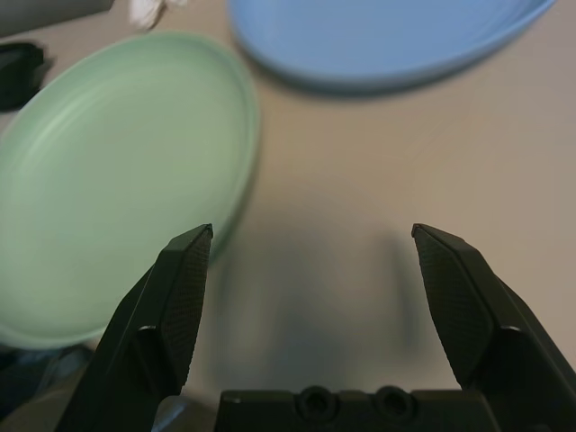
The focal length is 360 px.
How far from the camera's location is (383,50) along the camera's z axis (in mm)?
200

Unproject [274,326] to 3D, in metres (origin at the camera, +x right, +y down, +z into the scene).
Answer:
(-0.004, 0.051, 0.165)

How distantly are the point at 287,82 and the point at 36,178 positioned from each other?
0.188 m

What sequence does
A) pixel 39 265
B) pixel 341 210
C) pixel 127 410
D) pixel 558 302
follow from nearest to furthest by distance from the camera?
pixel 127 410, pixel 558 302, pixel 341 210, pixel 39 265

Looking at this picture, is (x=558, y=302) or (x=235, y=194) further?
(x=235, y=194)

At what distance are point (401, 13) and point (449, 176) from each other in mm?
108

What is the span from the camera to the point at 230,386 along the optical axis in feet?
0.530

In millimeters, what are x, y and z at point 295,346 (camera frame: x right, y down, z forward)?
(5, 58, 159)

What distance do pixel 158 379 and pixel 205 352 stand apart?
9.2 centimetres

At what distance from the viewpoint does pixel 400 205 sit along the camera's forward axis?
0.168 metres

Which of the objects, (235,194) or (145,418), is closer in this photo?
(145,418)

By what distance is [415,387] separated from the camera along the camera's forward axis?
0.139 m

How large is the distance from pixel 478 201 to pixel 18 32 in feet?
1.483

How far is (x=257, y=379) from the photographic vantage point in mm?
159

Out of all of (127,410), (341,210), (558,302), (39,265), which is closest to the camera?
(127,410)

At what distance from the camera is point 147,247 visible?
0.197 meters

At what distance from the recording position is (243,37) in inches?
8.53

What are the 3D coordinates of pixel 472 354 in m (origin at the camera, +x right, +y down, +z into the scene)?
(0.046, 0.034, 0.085)

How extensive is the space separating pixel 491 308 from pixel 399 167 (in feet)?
0.347

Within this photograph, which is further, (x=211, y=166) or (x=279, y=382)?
(x=211, y=166)

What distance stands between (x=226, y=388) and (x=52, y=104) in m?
0.238

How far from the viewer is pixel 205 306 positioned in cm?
18.1

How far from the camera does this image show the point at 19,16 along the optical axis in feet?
1.131
